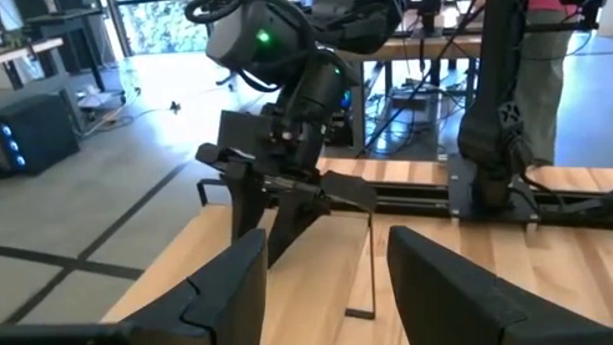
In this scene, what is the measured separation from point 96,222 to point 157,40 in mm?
3337

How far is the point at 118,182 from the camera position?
265.0cm

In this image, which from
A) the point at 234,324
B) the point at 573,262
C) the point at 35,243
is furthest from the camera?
the point at 35,243

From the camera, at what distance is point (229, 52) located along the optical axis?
1.092ft

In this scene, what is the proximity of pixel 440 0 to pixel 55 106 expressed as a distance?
8.979ft

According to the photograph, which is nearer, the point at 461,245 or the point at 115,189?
the point at 461,245

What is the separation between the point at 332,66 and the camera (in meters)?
0.378

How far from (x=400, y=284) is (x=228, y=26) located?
307 mm

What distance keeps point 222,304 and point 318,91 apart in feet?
1.048

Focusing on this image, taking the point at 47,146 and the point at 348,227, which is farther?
the point at 47,146

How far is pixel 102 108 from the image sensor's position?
3.751 metres

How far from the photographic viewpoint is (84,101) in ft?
12.128

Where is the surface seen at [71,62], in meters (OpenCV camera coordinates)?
(-2.303, -1.074, 3.840)

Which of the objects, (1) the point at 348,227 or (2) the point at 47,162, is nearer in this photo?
(1) the point at 348,227

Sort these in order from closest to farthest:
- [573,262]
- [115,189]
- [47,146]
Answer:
[573,262] < [115,189] < [47,146]

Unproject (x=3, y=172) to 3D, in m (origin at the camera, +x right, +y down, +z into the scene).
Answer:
(-2.244, 0.000, 2.863)

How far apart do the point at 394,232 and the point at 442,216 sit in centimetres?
58.9

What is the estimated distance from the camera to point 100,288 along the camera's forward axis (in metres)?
1.758

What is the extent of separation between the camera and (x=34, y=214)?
2.367 metres

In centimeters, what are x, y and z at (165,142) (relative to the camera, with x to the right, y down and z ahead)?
(-112.6, -23.7, 316.2)

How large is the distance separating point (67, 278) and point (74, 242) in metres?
0.302

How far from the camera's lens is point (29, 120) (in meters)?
2.765

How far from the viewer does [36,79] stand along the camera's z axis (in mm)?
3183
